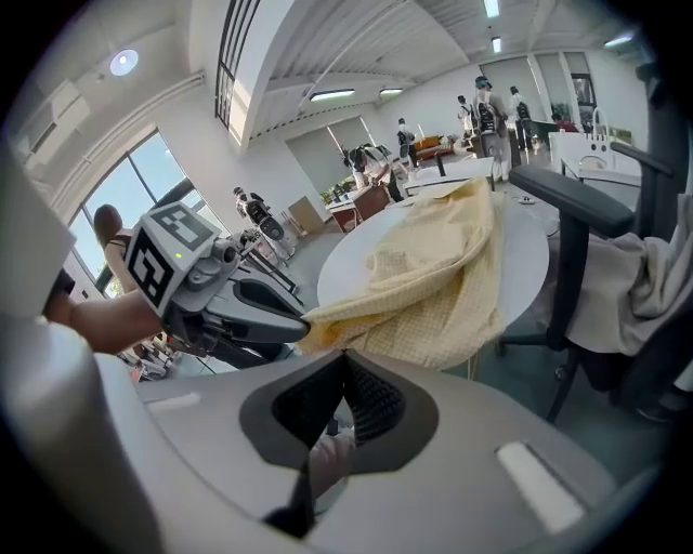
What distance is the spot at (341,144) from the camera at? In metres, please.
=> Somewhere near 4.31 m.
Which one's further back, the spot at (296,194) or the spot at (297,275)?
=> The spot at (296,194) sits farther back.
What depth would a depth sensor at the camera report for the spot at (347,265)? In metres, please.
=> 0.41 m, roughly.
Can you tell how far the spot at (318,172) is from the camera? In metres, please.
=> I'd say 4.19 m.
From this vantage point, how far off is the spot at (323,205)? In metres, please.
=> Around 4.43 m.
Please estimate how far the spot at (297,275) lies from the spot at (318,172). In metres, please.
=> My estimate is 3.40 m.
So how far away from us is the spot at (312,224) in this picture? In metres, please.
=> I'd estimate 4.27 m.
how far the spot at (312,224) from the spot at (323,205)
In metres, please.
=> It's about 0.68 m.
